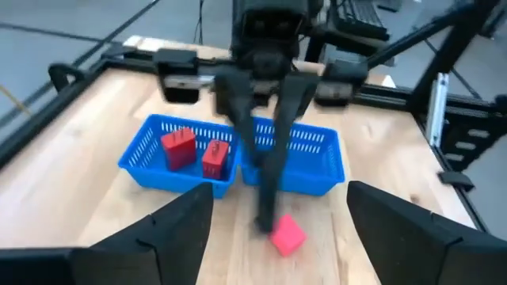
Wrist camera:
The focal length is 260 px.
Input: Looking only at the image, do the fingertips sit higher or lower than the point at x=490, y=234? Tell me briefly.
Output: The fingertips are higher in the image.
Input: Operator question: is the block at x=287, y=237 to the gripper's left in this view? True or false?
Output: False.
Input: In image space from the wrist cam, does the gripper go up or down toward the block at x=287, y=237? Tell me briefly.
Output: Down.
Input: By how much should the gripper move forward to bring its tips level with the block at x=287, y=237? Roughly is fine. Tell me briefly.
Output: Roughly 16 cm ahead of the tips.
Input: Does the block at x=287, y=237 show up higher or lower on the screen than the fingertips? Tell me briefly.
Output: The block at x=287, y=237 is lower in the picture.
